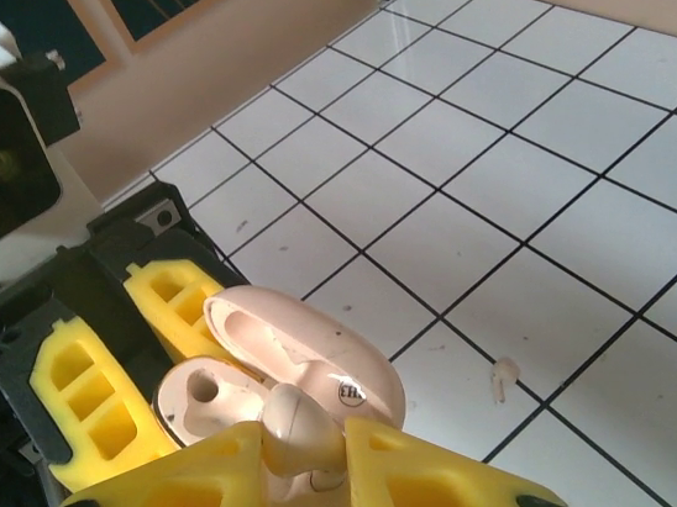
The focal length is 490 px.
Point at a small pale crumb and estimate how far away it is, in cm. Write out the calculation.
Location: (505, 368)
Opposite edges: (493, 393), (513, 360)
Size in the image = √((513 − 493)² + (393 − 360)²) = 39 px
Physical size ≈ 2.9 cm
Depth = focal length × physical size ÷ size in the image = 490 × 2.9 ÷ 39 = 36.4 cm
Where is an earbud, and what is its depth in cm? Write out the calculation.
Location: (302, 438)
Opposite edges: (263, 437), (342, 437)
Size in the image = 342 − 263 = 79 px
Physical size ≈ 1.4 cm
Depth = focal length × physical size ÷ size in the image = 490 × 1.4 ÷ 79 = 8.7 cm
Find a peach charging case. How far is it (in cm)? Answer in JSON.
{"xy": [285, 343], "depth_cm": 10.3}
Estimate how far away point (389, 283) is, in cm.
43.6
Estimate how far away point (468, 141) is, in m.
0.503
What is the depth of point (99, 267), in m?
0.154
